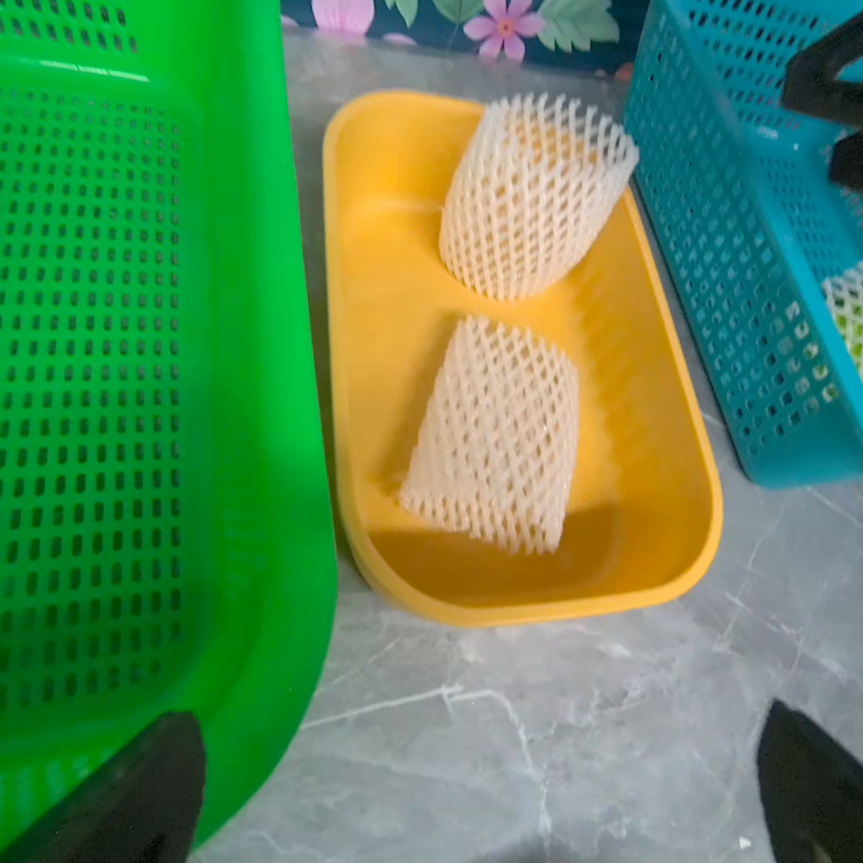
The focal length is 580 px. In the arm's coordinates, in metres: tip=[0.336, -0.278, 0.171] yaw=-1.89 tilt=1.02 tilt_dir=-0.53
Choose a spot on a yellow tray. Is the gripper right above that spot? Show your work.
Yellow tray: pixel (669, 583)
Where the gripper would land: (360, 756)
Gap right in the image ≈ 0.103 m
Gap up in the image ≈ 0.054 m
Image right, in the arm's axes = (cos(yaw), sin(yaw)) = (cos(-1.89), sin(-1.89)) = (-0.314, -0.949)
Image up, in the arm's axes = (-sin(yaw), cos(yaw)) = (0.949, -0.314)
Move = gap right · image right + gap up · image up = 0.103 · (-0.314, -0.949) + 0.054 · (0.949, -0.314) = (0.019, -0.115) m
Goal = tip + move = (0.336, -0.278) + (0.019, -0.115) = (0.355, -0.393) m
Length of the move = √(0.019² + (-0.115)²) = 0.117 m
Lined up (within 0.02 m)? 0.117 ≥ 0.02, so no
